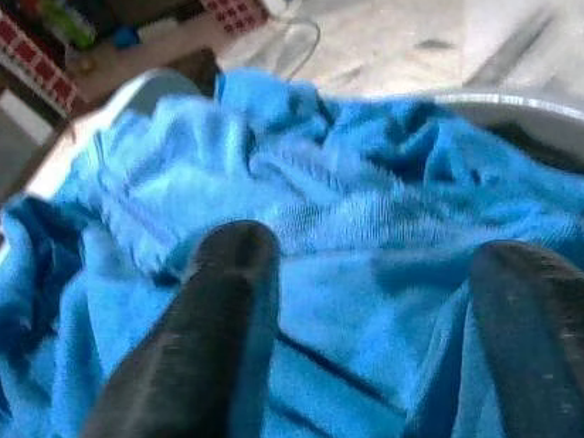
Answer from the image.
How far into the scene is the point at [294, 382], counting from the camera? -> 140 mm
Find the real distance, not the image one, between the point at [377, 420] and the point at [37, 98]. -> 1177 mm
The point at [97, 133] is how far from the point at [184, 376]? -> 274 mm
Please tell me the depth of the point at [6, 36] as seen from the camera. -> 1199 mm
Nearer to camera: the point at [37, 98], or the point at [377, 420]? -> The point at [377, 420]
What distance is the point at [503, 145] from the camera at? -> 225 mm
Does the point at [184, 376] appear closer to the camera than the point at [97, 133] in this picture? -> Yep
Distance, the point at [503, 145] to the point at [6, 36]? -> 1221 mm
